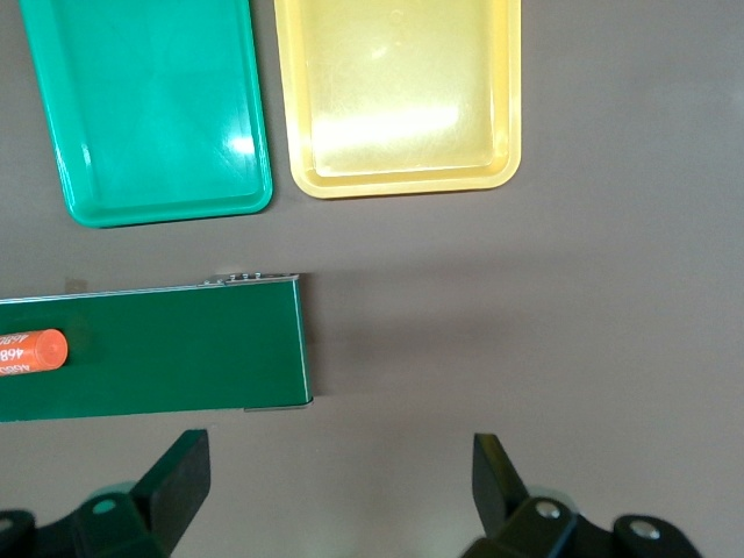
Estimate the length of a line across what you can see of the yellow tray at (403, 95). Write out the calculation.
Physical size: about 26.6 cm
Opposite edges: (285, 98), (520, 98)
Size in pixels = 520 - 285 = 235 px
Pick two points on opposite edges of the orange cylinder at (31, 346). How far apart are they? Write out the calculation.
Physical size: about 4.6 cm
Opposite edges: (30, 331), (35, 371)
Size in pixels = sqrt((35 - 30)^2 + (371 - 331)^2) = 40 px
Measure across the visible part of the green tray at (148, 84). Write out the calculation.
Physical size: about 25.1 cm
Opposite edges: (46, 118), (258, 90)
Size in pixels = sqrt((258 - 46)^2 + (118 - 90)^2) = 214 px
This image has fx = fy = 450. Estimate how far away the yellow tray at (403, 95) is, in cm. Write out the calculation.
Distance = focal length * physical size / size in pixels = 450 * 26.6 / 235 = 50.9 cm
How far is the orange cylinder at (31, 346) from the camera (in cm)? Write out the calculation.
Distance = focal length * physical size / size in pixels = 450 * 4.6 / 40 = 51.8 cm
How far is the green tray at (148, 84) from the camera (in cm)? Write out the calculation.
Distance = focal length * physical size / size in pixels = 450 * 25.1 / 214 = 52.8 cm
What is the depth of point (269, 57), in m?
0.522
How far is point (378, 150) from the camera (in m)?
0.541
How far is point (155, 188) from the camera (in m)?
0.555
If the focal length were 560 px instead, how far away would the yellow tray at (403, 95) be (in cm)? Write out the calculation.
Distance = focal length * physical size / size in pixels = 560 * 26.6 / 235 = 63.4 cm
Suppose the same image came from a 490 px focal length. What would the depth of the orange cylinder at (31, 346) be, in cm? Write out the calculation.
Distance = focal length * physical size / size in pixels = 490 * 4.6 / 40 = 56.4 cm
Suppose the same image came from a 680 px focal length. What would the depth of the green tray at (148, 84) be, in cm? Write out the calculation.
Distance = focal length * physical size / size in pixels = 680 * 25.1 / 214 = 79.8 cm
